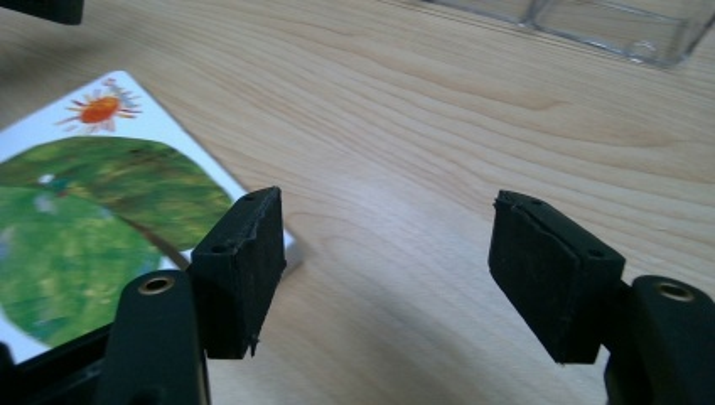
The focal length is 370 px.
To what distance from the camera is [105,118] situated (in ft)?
0.66

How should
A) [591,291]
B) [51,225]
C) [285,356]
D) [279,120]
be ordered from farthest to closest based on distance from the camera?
[279,120]
[51,225]
[285,356]
[591,291]

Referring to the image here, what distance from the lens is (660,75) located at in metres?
0.19

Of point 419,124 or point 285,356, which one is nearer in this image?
point 285,356

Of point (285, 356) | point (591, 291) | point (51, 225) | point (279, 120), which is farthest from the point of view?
point (279, 120)

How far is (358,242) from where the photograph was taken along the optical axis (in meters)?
0.15

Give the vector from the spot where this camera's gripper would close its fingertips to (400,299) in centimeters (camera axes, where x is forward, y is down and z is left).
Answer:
(2.6, 3.0, -0.8)

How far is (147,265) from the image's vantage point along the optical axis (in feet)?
0.47

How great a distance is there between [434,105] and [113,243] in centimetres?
16.3

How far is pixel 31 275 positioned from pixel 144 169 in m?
0.06

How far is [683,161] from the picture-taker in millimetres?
159

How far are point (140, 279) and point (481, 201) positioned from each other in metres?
0.13

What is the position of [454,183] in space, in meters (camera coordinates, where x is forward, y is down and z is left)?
(0.166, -0.009, -0.044)

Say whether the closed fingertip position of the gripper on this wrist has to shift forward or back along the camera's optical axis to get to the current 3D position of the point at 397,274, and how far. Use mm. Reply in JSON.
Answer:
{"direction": "forward", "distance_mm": 32}

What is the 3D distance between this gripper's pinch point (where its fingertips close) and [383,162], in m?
0.07

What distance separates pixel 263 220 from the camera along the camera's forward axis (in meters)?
0.09

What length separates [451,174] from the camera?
0.17 m

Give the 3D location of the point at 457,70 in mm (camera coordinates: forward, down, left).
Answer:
(209, -75, -58)

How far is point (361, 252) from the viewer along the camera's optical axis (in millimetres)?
152

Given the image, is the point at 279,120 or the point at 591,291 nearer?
the point at 591,291

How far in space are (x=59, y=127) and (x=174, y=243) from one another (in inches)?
4.58

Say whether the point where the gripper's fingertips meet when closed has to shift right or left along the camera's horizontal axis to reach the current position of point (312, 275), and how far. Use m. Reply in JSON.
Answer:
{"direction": "left", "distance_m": 0.027}

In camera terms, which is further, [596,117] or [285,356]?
[596,117]

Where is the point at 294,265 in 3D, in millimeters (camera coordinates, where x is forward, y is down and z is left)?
(151, 26, 26)

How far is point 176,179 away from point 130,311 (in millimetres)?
120

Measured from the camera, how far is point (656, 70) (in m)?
0.19
